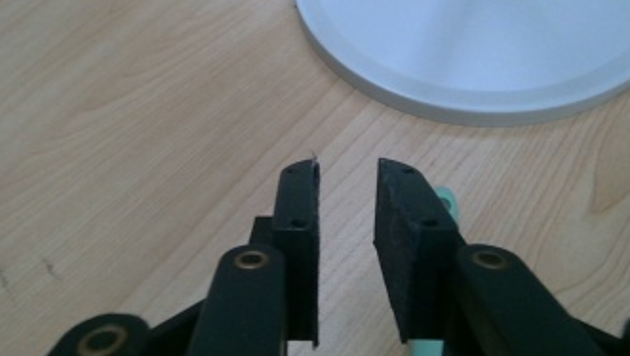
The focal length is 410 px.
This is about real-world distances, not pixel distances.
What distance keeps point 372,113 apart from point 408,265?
137mm

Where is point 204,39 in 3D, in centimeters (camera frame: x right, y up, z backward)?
(-6.5, 8.2, -24.0)

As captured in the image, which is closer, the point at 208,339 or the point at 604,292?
the point at 208,339

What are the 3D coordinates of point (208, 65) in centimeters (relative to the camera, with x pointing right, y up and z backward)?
(-6.1, 6.4, -23.2)

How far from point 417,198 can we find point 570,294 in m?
0.119

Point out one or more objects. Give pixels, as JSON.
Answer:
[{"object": "teal handle", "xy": [446, 200]}]

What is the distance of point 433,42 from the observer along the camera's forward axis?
0.207 metres

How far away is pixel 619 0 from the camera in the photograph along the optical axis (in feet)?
0.671

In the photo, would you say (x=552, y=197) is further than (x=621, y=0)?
No

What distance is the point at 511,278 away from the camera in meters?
0.067

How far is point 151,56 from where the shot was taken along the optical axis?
240mm

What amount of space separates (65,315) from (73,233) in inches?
1.54

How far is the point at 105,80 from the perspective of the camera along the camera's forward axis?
23.7 centimetres

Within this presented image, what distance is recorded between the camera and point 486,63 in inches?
7.84

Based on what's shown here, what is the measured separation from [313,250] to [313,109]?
0.143 m

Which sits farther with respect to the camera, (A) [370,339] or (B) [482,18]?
(B) [482,18]

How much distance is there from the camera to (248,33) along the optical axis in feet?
0.779

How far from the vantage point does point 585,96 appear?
188mm
